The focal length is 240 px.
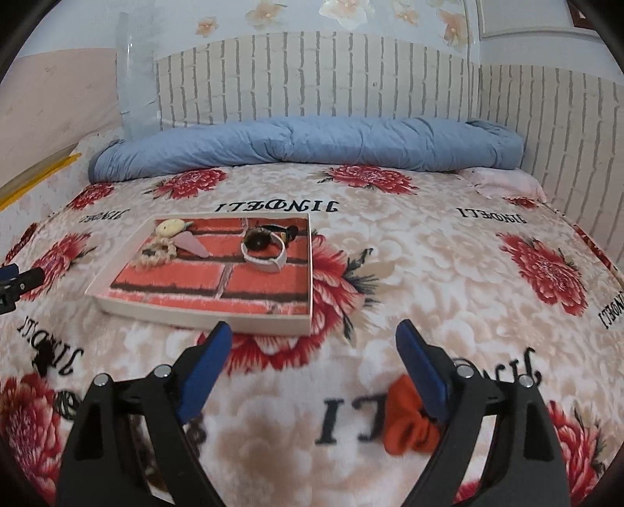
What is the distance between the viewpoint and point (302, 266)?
1.146ft

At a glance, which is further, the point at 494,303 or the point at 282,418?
the point at 494,303

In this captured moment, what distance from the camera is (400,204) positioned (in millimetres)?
520

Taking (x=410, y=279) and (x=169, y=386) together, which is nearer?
(x=169, y=386)

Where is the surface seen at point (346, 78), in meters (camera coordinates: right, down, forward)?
(0.167, -0.868, 0.939)

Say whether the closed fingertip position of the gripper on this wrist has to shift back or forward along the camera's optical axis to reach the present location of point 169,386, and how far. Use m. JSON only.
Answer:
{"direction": "back", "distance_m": 0.065}

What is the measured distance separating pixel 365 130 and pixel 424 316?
73.6cm

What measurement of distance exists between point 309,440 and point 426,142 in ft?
2.969

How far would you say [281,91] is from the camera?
0.976 metres

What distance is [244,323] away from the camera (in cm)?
23.5

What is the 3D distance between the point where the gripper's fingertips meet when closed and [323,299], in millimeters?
173

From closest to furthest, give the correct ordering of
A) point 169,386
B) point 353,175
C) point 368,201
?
point 169,386 → point 368,201 → point 353,175

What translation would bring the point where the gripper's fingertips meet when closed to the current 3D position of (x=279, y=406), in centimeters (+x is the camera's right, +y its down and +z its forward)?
(-3.2, 10.1, 5.8)

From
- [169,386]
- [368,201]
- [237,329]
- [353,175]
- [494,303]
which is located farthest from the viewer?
[353,175]

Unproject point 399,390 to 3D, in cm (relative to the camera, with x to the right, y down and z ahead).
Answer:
(7.0, 10.8, 16.3)

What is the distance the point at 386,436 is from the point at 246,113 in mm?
1306

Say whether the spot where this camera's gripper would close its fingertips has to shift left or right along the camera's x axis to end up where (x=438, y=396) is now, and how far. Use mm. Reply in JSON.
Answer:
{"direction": "right", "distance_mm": 42}

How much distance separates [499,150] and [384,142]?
480 mm

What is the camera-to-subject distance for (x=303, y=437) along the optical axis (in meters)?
0.162

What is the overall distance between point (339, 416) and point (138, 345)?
243mm

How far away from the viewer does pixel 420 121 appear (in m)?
0.795

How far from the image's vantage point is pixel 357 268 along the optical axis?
0.352 m

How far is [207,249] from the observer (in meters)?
0.374

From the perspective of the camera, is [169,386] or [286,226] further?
[286,226]

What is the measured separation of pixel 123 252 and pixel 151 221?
106 millimetres

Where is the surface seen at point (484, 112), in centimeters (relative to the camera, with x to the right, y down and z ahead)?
(95.7, -79.5, 89.8)

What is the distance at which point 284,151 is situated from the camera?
76.2 centimetres
